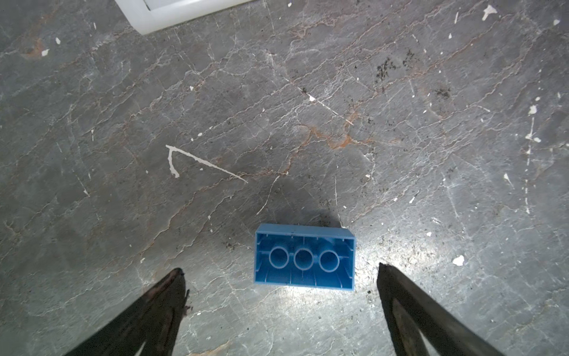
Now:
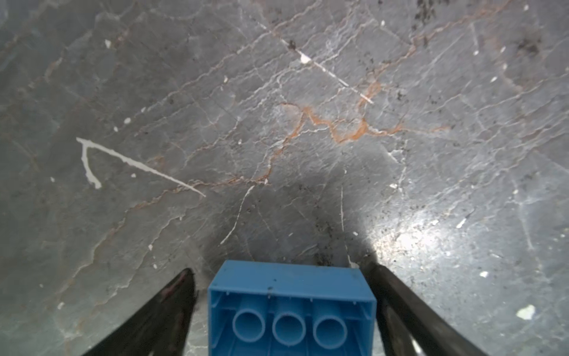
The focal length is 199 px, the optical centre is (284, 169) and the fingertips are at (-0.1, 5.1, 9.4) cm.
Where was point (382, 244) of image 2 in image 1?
[362, 214]
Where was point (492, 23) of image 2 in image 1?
[421, 80]
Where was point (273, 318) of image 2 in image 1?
[294, 252]
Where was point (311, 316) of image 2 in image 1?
[317, 252]
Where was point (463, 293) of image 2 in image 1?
[417, 247]
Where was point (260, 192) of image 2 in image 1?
[283, 179]
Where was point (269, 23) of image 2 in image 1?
[290, 78]
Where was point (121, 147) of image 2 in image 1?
[195, 151]
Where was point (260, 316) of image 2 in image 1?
[286, 251]
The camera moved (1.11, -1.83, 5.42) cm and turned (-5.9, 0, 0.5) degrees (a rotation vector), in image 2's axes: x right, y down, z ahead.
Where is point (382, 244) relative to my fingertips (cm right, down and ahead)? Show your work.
In image 1: (362, 214)
Lens distortion: small
Without the rotation = (362, 214) rotated by (5.9, 0, -0.5) degrees = (361, 192)
Parallax in y = 192 − 244 = -52 px
Pixels from centre = 192 − 169 = 23 px
Depth = (focal length × move down − pixels from centre × move ahead) / parallax = (199 × (-1.83) − 23 × 5.42) / (-52) = (-364.17 − 124.66) / (-52) = -488.83 / (-52) = 9.4 cm
Right of the camera = (x − centre x) × depth / focal length = (382 − 284) × 9.4 / 199 = 4.6 cm
Down from the camera = (y − centre y) × depth / focal length = (244 − 169) × 9.4 / 199 = 3.5 cm
Offset = (right, down, depth) − fingertips = (4.6, 3.5, 9.4) − (-0.1, 5.1, 9.4) = (4.7, -1.6, 0.0) cm
Between the fingers? maybe
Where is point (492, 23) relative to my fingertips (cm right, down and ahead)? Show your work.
In image 1: (421, 80)
Lens distortion: small
Without the rotation = (421, 80) rotated by (5.9, 0, -0.5) degrees = (428, 53)
Parallax in x = 428 − 492 = -64 px
Pixels from centre = 428 − 284 = 144 px
Depth = (focal length × move right − pixels from centre × move ahead) / parallax = (199 × 1.11 − 144 × 5.42) / (-64) = (220.89 − 780.48) / (-64) = -559.59 / (-64) = 8.7 cm
Right of the camera ≈ 9.2 cm
Down from the camera ≈ -6.0 cm
Offset = (right, down, depth) − fingertips = (9.2, -6.0, 8.7) − (-0.1, 5.1, 9.4) = (9.3, -11.1, -0.7) cm
Between the fingers? no
